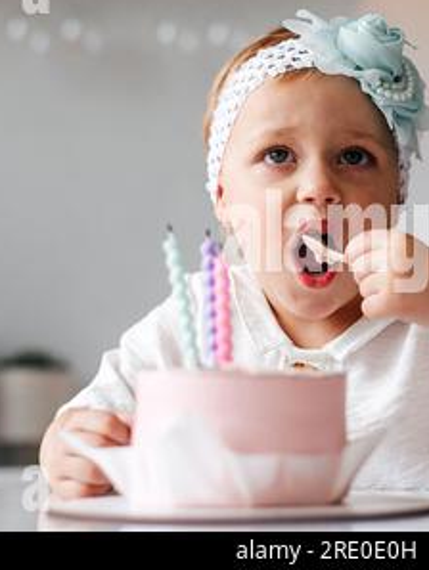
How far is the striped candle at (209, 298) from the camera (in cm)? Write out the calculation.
Endpoints: (208, 229), (208, 365)
Physical size ≈ 6.9 cm
Apparent size = 365 - 229 = 136 px
Focal length ≈ 1290 px
Depth = focal length × physical size / apparent size = 1290 × 6.9 / 136 = 65.4 cm
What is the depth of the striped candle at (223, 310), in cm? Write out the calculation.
Endpoints: (221, 254), (225, 367)
Physical size ≈ 5.7 cm
Apparent size = √((225 - 221)² + (367 - 254)²) = 113 px
Depth = focal length × physical size / apparent size = 1290 × 5.7 / 113 = 65.1 cm
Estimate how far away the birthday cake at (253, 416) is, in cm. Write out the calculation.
Endpoints: (137, 407), (346, 416)
Physical size ≈ 9.7 cm
Apparent size = √((346 - 137)² + (416 - 407)²) = 209 px
Depth = focal length × physical size / apparent size = 1290 × 9.7 / 209 = 59.9 cm
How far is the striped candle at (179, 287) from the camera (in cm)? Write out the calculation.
Endpoints: (169, 224), (194, 368)
Physical size ≈ 7.5 cm
Apparent size = √((194 - 169)² + (368 - 224)²) = 146 px
Depth = focal length × physical size / apparent size = 1290 × 7.5 / 146 = 66.3 cm
